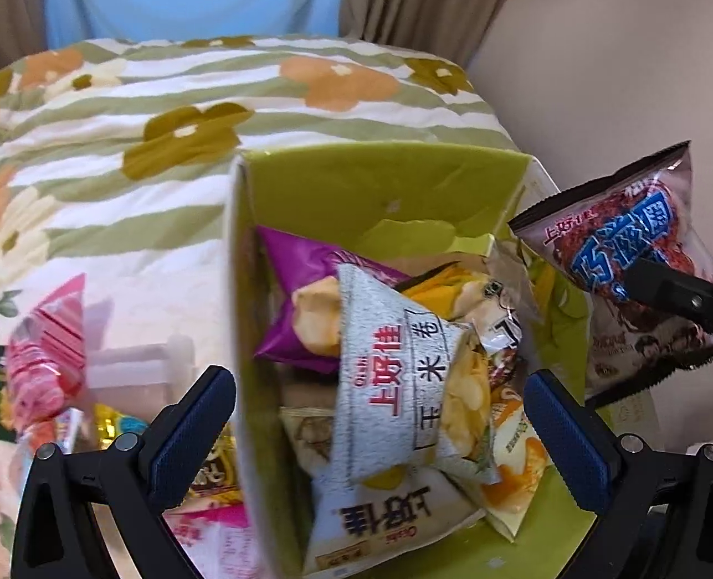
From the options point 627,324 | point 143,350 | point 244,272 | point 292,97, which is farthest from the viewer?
point 292,97

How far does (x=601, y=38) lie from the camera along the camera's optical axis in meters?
0.52

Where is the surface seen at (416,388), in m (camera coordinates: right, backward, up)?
(0.028, -0.154, -0.047)

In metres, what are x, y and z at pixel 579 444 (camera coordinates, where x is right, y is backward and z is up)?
(0.054, -0.065, -0.040)

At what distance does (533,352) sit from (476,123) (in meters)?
0.72

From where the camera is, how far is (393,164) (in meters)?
0.24

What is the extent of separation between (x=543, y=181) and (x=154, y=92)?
0.84m

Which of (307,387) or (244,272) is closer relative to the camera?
(244,272)

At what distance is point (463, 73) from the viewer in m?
0.94

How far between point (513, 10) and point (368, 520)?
1.35 meters

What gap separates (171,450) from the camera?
0.07 metres

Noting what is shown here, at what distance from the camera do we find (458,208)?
0.971ft

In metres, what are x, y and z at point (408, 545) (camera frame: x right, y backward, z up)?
(0.026, -0.150, -0.145)

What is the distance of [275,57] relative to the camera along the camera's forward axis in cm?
71.6

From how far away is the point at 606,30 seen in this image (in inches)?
19.23

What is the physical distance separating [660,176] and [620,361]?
0.10 metres

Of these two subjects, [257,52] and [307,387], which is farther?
[257,52]

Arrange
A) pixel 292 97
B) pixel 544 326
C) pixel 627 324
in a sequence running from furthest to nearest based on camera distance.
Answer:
pixel 292 97 > pixel 544 326 > pixel 627 324

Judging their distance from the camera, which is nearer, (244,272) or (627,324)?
(627,324)

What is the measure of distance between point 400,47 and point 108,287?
1171 mm

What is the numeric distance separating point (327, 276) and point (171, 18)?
4.505ft

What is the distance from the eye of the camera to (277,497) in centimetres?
15.7

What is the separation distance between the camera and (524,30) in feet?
2.51
